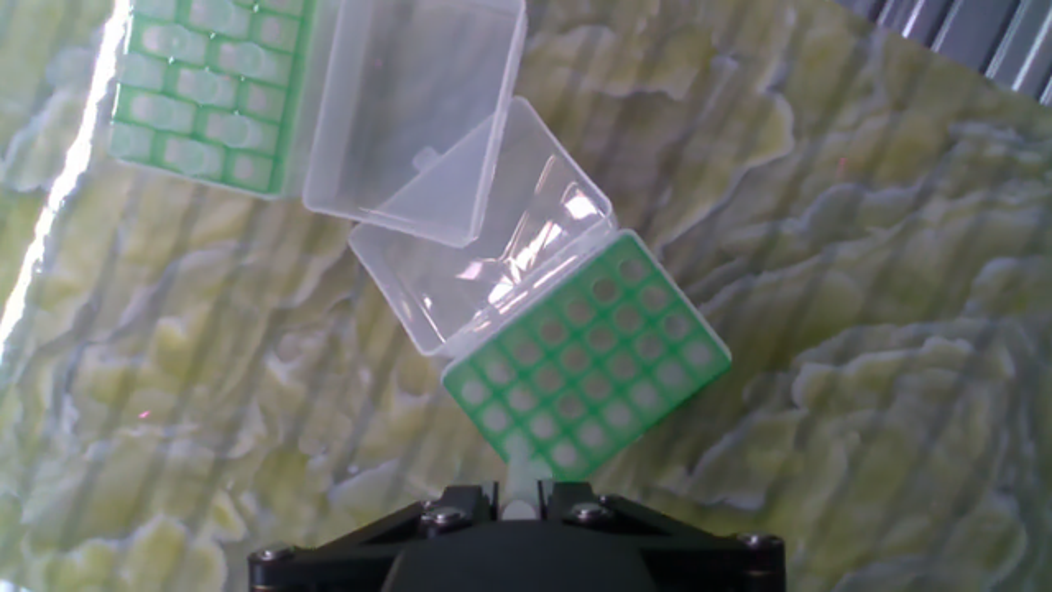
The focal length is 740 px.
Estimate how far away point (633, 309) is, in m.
0.371
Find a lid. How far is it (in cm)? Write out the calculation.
Pixel: (457, 290)
Opposite edges: (393, 307), (573, 161)
Apparent size = sqrt((573 - 393)^2 + (307 - 161)^2) = 232 px
True size ≈ 15.0 cm
Distance = focal length * true size / apparent size = 740 * 15.0 / 232 = 47.8 cm
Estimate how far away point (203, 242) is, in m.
0.506
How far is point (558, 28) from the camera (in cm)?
48.5
